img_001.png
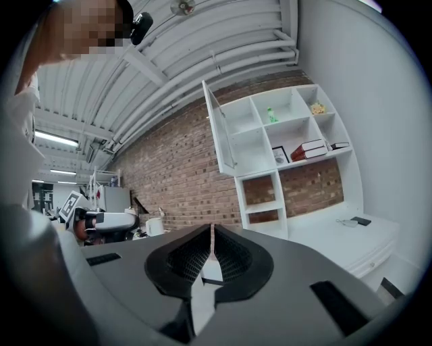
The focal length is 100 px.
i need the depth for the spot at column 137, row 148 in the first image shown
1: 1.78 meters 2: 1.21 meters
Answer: 1: 1.78 meters
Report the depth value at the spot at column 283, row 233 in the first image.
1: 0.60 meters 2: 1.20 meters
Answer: 1: 0.60 meters
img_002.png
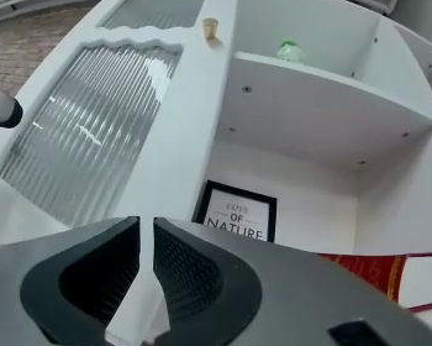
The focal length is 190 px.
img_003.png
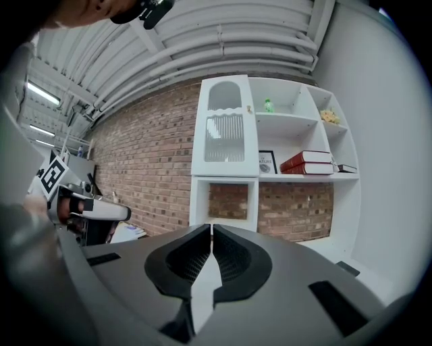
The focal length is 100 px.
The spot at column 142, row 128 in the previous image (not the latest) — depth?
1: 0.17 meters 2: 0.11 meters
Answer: 1: 0.17 meters
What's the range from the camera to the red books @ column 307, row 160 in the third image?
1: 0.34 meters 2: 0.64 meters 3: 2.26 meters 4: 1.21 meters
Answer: 1: 0.34 meters
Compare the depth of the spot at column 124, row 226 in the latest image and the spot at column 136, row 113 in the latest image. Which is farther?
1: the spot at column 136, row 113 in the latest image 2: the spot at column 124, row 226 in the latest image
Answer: 1: the spot at column 136, row 113 in the latest image
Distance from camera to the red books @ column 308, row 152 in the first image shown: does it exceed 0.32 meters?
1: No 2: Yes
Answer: 2: Yes
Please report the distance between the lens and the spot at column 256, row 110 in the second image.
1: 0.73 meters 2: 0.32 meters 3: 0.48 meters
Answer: 2: 0.32 meters
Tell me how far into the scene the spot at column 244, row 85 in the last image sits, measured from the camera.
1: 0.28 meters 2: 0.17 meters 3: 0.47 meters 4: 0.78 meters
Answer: 3: 0.47 meters
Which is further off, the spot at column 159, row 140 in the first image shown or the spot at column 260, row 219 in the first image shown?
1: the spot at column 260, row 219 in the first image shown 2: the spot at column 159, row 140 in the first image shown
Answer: 2: the spot at column 159, row 140 in the first image shown
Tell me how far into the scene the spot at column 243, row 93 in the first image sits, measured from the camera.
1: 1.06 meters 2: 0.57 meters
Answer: 1: 1.06 meters
